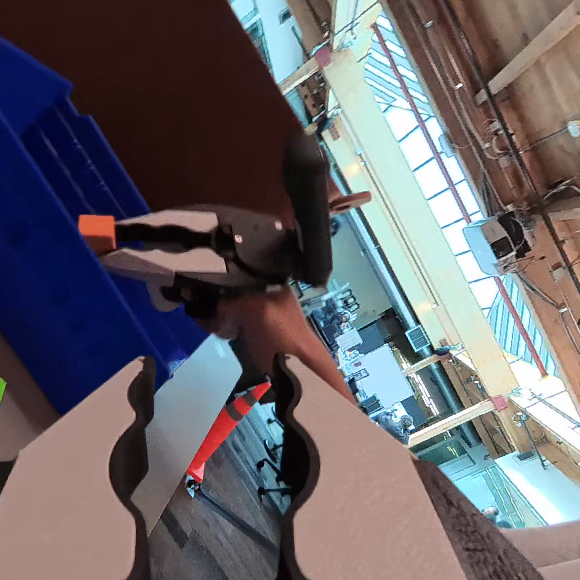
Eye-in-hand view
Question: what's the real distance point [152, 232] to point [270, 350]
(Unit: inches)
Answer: 5 in

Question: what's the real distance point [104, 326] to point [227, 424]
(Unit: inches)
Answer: 98 in

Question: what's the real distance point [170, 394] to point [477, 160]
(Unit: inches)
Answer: 216 in

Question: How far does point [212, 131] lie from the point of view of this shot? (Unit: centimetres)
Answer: 57 cm

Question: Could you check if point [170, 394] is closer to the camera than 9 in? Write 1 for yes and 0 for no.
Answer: 0

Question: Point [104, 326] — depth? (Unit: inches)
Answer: 13 in

